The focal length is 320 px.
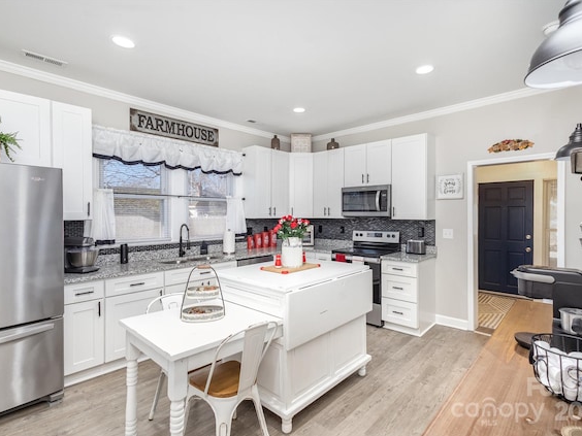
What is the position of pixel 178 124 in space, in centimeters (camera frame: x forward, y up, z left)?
(405, 117, 140)

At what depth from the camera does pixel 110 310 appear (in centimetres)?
291

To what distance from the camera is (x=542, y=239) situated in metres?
5.03

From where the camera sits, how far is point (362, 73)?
295 cm

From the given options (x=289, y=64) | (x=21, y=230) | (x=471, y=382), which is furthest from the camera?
(x=289, y=64)

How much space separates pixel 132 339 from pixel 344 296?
1.43 meters

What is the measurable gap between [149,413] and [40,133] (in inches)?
95.3

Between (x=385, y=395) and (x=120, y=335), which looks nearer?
(x=385, y=395)

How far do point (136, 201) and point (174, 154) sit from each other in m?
0.71

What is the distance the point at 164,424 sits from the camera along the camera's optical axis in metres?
2.23

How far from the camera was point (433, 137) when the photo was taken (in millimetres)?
4024

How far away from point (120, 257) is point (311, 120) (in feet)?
9.63

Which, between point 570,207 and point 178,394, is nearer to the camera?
point 178,394

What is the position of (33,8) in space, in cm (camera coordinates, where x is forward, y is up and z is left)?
(211, 134, 164)

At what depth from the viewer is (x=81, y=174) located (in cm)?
303

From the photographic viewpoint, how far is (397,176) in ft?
13.5

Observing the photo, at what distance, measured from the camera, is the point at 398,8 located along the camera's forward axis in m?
2.00

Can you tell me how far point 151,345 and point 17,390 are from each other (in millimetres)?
1514

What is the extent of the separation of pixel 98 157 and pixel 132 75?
900mm

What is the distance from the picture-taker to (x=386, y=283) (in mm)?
3940

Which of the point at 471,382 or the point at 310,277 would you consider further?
the point at 310,277

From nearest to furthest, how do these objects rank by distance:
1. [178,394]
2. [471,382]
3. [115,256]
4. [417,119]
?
[471,382] → [178,394] → [115,256] → [417,119]

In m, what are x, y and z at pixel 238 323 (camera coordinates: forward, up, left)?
(1.94, -0.63, 0.31)
